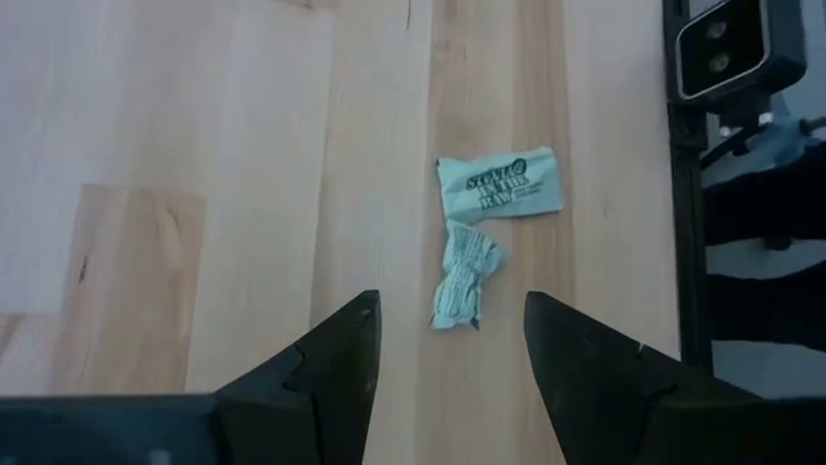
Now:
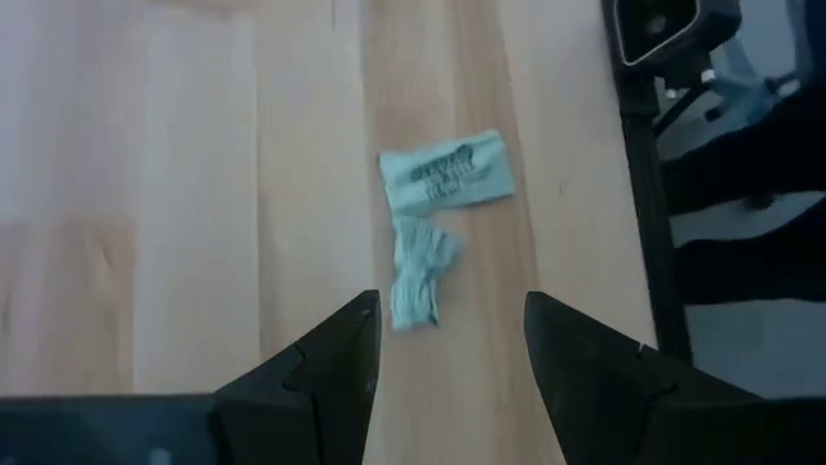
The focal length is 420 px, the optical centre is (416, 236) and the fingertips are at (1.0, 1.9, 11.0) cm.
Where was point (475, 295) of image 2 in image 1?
[515, 303]
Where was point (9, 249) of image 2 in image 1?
[91, 213]
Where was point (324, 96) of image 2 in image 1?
[392, 97]
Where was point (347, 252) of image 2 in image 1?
[400, 250]
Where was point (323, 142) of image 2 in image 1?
[387, 142]
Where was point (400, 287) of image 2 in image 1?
[446, 289]
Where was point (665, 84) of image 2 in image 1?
[719, 121]
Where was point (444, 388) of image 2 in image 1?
[477, 389]
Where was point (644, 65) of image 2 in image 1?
[701, 100]
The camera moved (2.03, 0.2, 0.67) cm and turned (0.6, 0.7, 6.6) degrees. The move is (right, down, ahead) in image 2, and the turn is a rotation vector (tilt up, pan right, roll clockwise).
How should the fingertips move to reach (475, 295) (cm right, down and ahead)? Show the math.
Match in image 1: (515, 303)
Lens distortion: small
Corrected for the turn = (515, 303) rotated by (-0.6, -0.7, -6.6) degrees = (517, 296)
Parallax in x = 517 − 475 = 42 px
Pixels from centre = 517 − 416 = 101 px
Depth = (focal length × move right − pixels from centre × move ahead) ÷ parallax = (420 × 2.03 − 101 × 0.67) ÷ 42 = (852.6 − 67.67) ÷ 42 = 784.93 ÷ 42 = 18.7 cm
Right of the camera = (x − centre x) × depth ÷ focal length = (475 − 416) × 18.7 ÷ 420 = 2.6 cm
Down from the camera = (y − centre y) × depth ÷ focal length = (295 − 236) × 18.7 ÷ 420 = 2.6 cm
Offset = (right, down, depth) − fingertips = (2.6, 2.6, 18.7) − (1.0, 1.9, 11.0) = (1.6, 0.7, 7.7) cm
Between the fingers? no
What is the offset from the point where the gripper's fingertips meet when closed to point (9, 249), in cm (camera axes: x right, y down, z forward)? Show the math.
Match in image 1: (91, 213)
Lens distortion: small
Corrected for the turn = (91, 213) rotated by (-0.6, -0.7, -6.6) degrees = (83, 255)
Parallax in x = 83 − 9 = 74 px
Pixels from centre = 83 − 416 = -333 px
Depth = (focal length × move right − pixels from centre × move ahead) ÷ parallax = (420 × 2.03 − (-333) × 0.67) ÷ 74 = (852.6 − (-223.11)) ÷ 74 = 1075.71 ÷ 74 = 14.5 cm
Right of the camera ≈ -14.3 cm
Down from the camera ≈ 0.5 cm
Offset = (right, down, depth) − fingertips = (-14.3, 0.5, 14.5) − (1.0, 1.9, 11.0) = (-15.3, -1.4, 3.5) cm
Between the fingers? no
